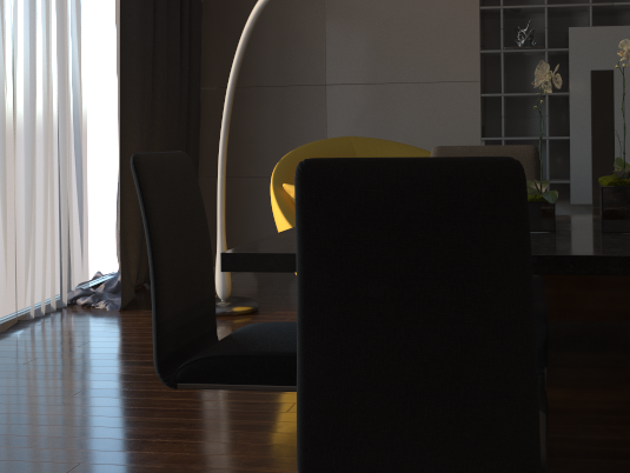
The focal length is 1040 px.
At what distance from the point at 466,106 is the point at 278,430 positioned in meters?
4.36

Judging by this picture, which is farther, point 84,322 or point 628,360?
point 84,322

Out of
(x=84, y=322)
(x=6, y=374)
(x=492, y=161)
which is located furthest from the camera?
(x=84, y=322)

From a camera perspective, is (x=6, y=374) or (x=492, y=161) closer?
(x=492, y=161)

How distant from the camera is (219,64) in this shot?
8035 millimetres

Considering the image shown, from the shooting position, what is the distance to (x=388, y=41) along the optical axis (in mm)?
7572

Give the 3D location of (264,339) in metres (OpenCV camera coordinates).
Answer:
(-0.13, 0.26, 2.66)

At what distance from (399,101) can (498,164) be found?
6076 millimetres

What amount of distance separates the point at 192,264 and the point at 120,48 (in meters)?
3.83

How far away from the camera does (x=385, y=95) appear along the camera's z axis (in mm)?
7614

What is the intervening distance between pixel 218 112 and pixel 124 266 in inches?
85.6

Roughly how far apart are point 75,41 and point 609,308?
4701 mm

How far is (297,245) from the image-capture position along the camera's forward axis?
1723mm

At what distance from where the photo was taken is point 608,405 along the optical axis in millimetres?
2486

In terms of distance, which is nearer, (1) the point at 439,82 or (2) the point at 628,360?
(2) the point at 628,360

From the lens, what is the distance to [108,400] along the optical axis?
4107 millimetres

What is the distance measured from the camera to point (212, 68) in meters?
8.06

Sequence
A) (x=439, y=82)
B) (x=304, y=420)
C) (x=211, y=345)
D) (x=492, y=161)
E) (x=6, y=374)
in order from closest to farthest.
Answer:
(x=492, y=161)
(x=304, y=420)
(x=211, y=345)
(x=6, y=374)
(x=439, y=82)

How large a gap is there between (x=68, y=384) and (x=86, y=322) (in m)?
1.46

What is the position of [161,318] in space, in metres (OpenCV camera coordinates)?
(-0.37, 0.19, 2.57)

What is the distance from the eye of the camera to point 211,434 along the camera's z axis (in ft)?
11.8

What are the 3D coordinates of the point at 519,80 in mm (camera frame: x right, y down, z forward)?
(1560, -1185, 7733)

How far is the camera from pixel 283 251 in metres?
2.19
